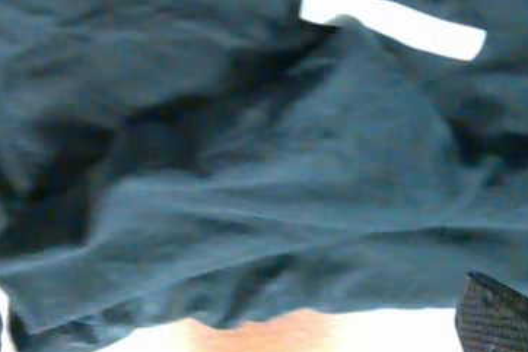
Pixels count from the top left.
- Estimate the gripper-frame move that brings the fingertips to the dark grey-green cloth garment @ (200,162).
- 0.5 inches left, then 0.8 inches down, then 3.7 inches forward.
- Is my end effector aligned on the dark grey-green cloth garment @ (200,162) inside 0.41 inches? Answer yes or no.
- No.
